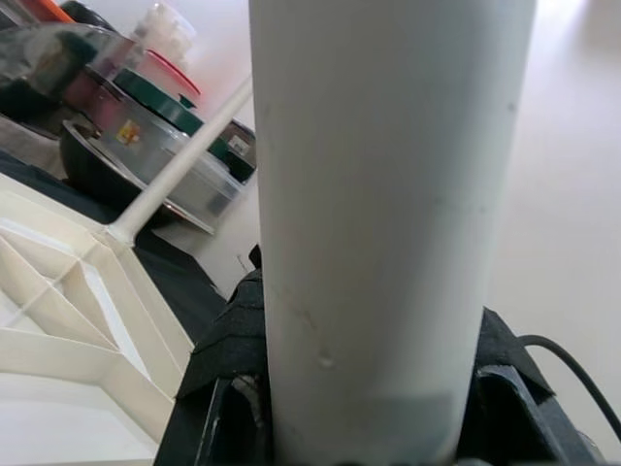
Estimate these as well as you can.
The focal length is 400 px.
Ranking the point at (210, 134) and the point at (281, 401) by depth, the farther comes out as the point at (210, 134).
The point at (51, 217) appears at a camera distance of 54.2 cm.
Along the camera's viewing axis, the point at (465, 214) is 5.6 cm out.
The point at (210, 134) and the point at (281, 401) are 67.7 cm apart.
Of the point at (337, 129) and the point at (103, 292), the camera is farther from the point at (103, 292).
Taking depth into account, the point at (103, 292) and the point at (337, 129) are 53.0 cm apart.
The point at (189, 144) lies at roughly 69.0 cm from the camera.
